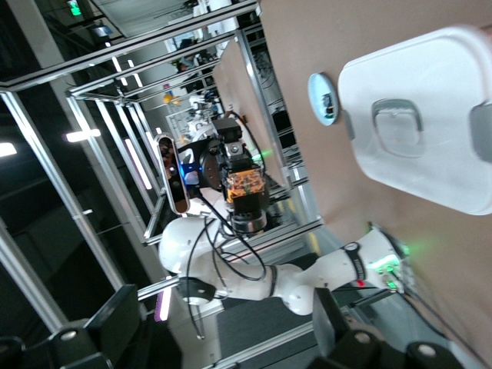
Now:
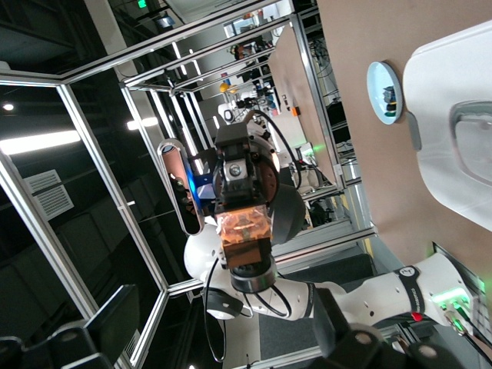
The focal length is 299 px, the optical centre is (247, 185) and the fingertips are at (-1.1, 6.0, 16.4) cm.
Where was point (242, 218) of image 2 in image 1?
[245, 178]
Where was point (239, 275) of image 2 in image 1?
[241, 220]
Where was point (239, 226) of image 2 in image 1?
[243, 184]
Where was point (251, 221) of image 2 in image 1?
[251, 180]
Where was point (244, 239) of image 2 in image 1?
[246, 193]
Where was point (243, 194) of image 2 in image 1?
[244, 162]
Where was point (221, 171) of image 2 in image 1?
[223, 150]
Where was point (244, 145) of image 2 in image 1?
[238, 132]
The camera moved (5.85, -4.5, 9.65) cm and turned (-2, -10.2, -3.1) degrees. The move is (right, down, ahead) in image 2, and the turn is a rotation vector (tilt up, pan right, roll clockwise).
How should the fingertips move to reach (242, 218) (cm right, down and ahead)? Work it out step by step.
Same point in image 1: (245, 178)
Lens distortion: small
Without the rotation = (245, 178) rotated by (2, 10.2, 3.1) degrees = (299, 169)
Shift in x = 299 − 242 = 57 px
Pixels from centre = 299 − 247 = 52 px
Depth = (focal length × move right − pixels from centre × move ahead) ÷ shift = (299 × 5.85 − 52 × 9.65) ÷ 57 = (1749.15 − 501.8) ÷ 57 = 1247.35 ÷ 57 = 21.9 cm
Right of the camera = (x − centre x) × depth ÷ focal length = (242 − 247) × 21.9 ÷ 299 = -0.4 cm
Down from the camera = (y − centre y) × depth ÷ focal length = (218 − 185) × 21.9 ÷ 299 = 2.4 cm
Offset = (right, down, depth) − fingertips = (-0.4, 2.4, 21.9) − (-1.1, 6.0, 16.4) = (0.7, -3.6, 5.5) cm
Between the fingers? no
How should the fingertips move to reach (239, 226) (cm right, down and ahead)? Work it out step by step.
Same point in image 1: (243, 184)
Lens distortion: small
Without the rotation = (243, 184) rotated by (2, 10.2, 3.1) degrees = (297, 175)
Shift in x = 297 − 239 = 58 px
Pixels from centre = 297 − 247 = 50 px
Depth = (focal length × move right − pixels from centre × move ahead) ÷ shift = (299 × 5.85 − 50 × 9.65) ÷ 58 = (1749.15 − 482.5) ÷ 58 = 1266.65 ÷ 58 = 21.8 cm
Right of the camera = (x − centre x) × depth ÷ focal length = (239 − 247) × 21.8 ÷ 299 = -0.6 cm
Down from the camera = (y − centre y) × depth ÷ focal length = (226 − 185) × 21.8 ÷ 299 = 3.0 cm
Offset = (right, down, depth) − fingertips = (-0.6, 3.0, 21.8) − (-1.1, 6.0, 16.4) = (0.5, -3.0, 5.4) cm
Between the fingers? no
